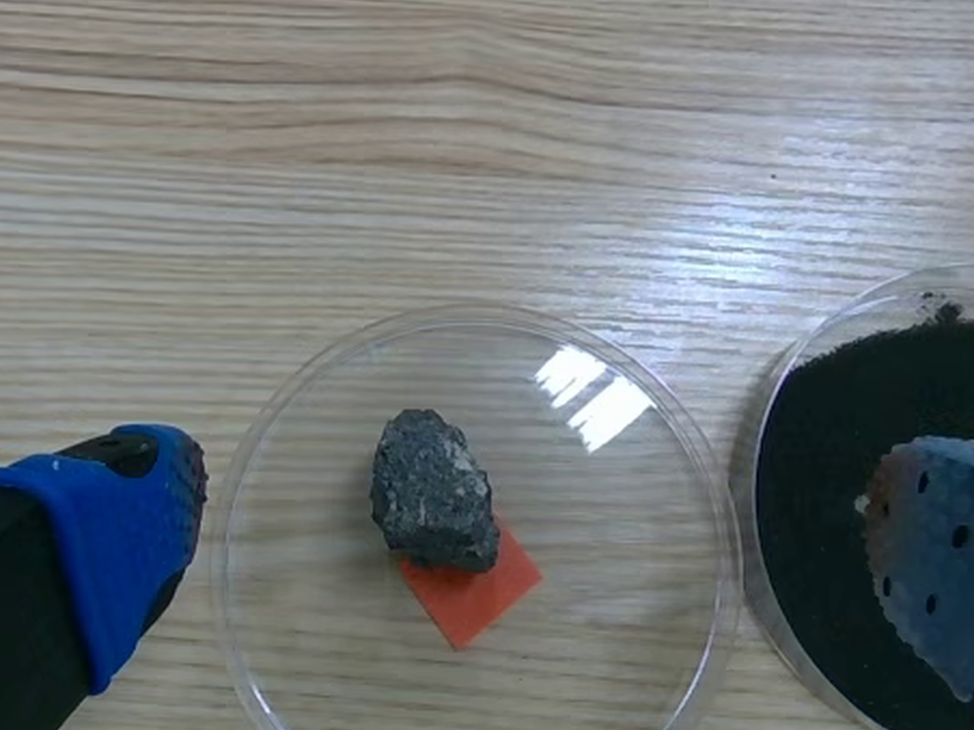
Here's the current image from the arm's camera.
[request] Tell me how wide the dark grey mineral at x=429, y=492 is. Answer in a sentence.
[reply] The real width of the dark grey mineral at x=429, y=492 is roughly 1.9 centimetres.
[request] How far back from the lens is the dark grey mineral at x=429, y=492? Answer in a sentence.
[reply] The z-distance from the camera to the dark grey mineral at x=429, y=492 is 13.7 centimetres.
